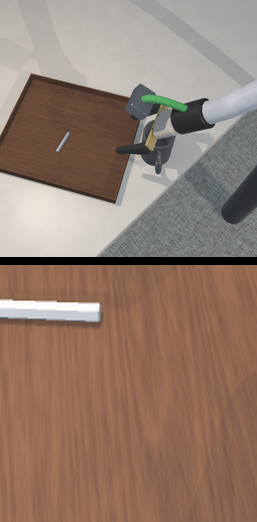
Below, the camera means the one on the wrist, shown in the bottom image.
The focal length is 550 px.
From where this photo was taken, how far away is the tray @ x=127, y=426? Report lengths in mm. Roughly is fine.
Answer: It's 231 mm away.
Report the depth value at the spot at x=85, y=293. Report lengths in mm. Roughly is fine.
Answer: I'd estimate 265 mm.
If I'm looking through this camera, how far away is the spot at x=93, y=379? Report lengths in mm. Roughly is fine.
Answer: It's about 242 mm away.
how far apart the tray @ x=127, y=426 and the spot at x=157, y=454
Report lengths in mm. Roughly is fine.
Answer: Looks like 17 mm.
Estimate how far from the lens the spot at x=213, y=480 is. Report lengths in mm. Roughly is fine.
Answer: That's 221 mm.
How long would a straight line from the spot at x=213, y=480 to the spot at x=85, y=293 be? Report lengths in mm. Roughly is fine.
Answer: Around 107 mm.
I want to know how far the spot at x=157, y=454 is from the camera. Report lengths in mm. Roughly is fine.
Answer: 226 mm or so.
